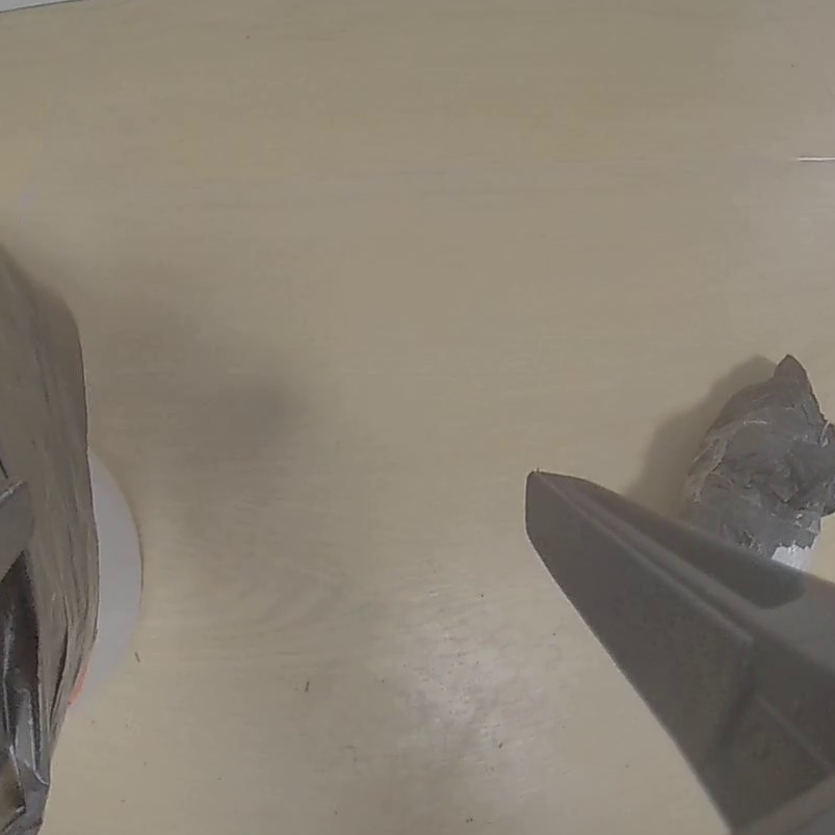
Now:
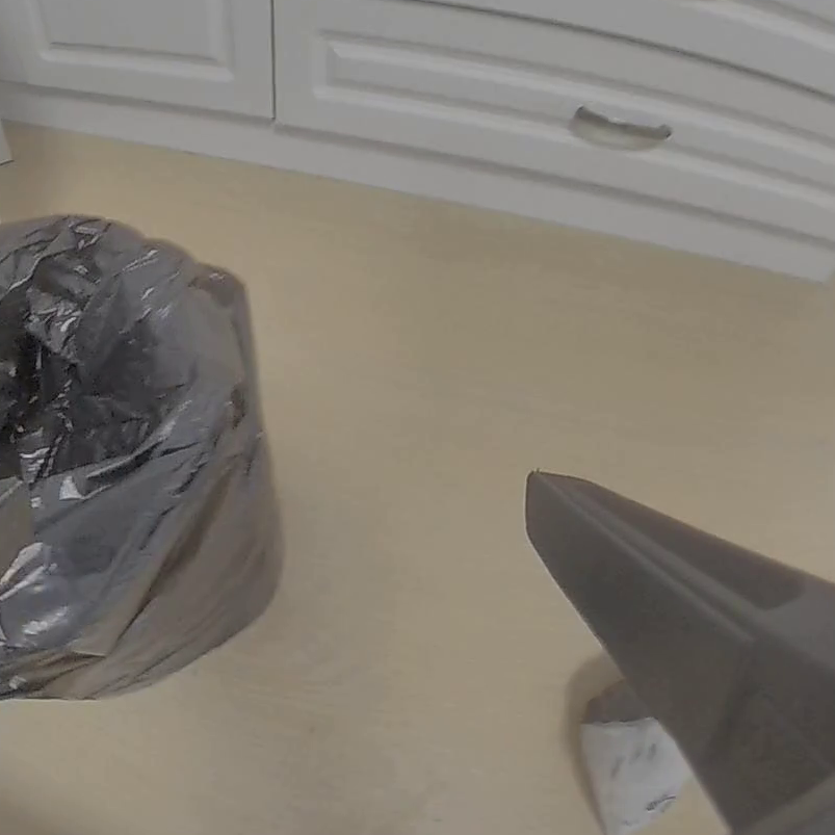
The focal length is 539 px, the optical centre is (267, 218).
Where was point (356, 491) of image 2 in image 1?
[272, 356]
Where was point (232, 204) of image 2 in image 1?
[41, 53]
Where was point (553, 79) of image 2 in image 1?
out of view
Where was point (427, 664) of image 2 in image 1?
[430, 557]
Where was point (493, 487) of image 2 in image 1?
[448, 299]
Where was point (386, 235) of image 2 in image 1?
[235, 31]
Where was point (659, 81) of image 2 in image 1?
out of view
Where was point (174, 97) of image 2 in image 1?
out of view
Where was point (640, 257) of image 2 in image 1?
out of view
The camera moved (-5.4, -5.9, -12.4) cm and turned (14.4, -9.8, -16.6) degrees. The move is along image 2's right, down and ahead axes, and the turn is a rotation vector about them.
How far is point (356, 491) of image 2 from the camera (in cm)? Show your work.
Same point in image 1: (272, 356)
Lens distortion: too large to triangulate
Depth ≈ 41.5 cm
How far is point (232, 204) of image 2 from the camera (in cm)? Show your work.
Same point in image 1: (41, 53)
Lens distortion: too large to triangulate
Depth ≈ 69.1 cm
